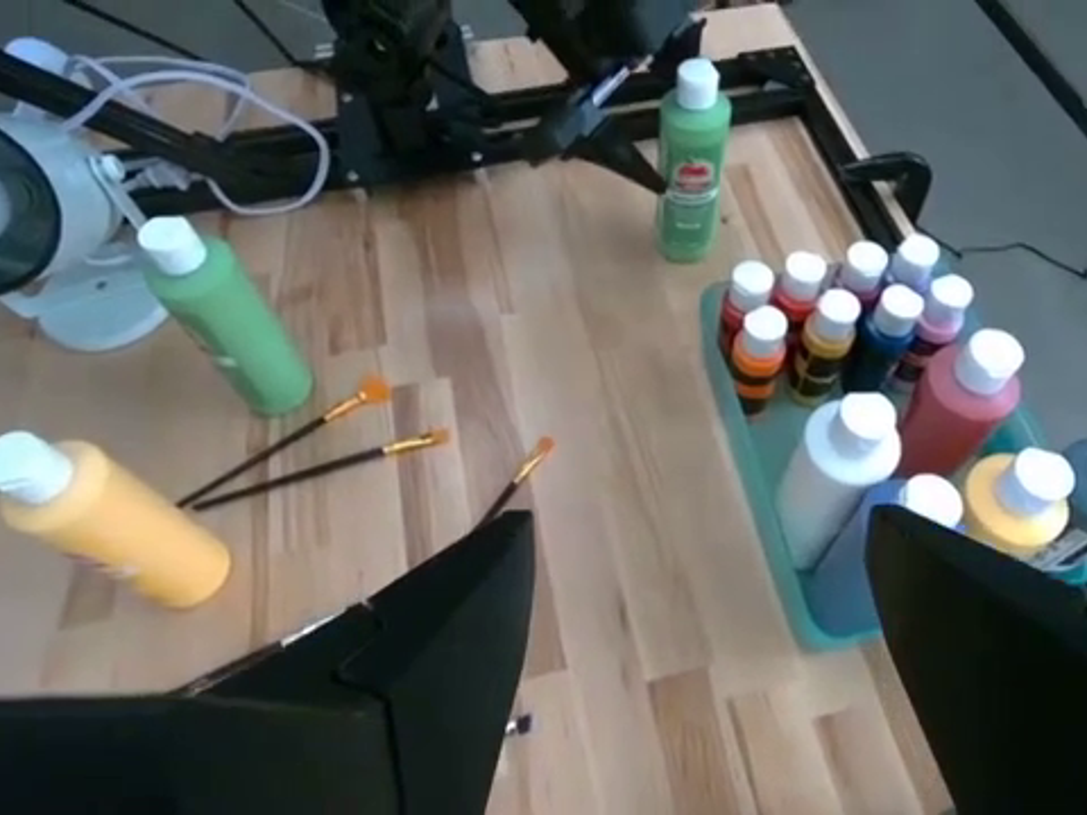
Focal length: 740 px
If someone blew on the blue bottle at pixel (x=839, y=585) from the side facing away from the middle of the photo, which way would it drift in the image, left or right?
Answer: left
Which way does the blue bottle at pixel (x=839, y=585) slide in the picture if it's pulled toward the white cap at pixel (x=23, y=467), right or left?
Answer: left
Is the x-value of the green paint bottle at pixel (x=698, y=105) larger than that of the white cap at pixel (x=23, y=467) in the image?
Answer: yes
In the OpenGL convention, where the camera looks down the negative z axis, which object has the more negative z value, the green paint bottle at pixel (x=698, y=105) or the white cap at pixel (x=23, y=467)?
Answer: the green paint bottle
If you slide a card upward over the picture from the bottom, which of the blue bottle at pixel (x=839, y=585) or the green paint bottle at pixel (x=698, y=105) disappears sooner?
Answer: the blue bottle
